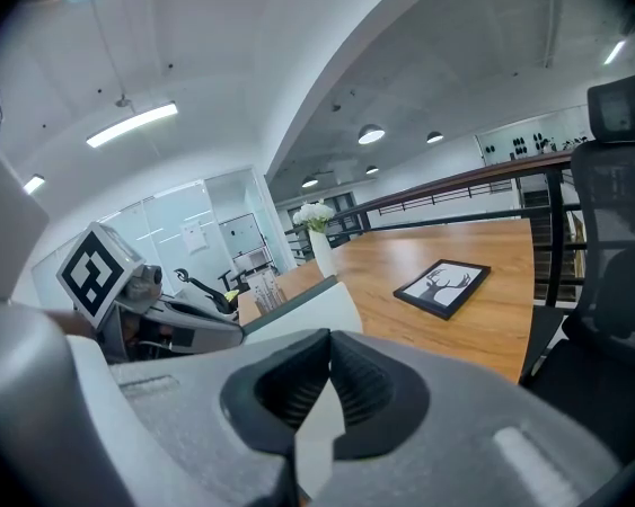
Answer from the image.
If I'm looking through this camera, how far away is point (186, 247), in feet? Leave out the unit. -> 8.4
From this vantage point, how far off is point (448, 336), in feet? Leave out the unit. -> 0.7
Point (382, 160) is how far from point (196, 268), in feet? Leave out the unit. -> 21.4
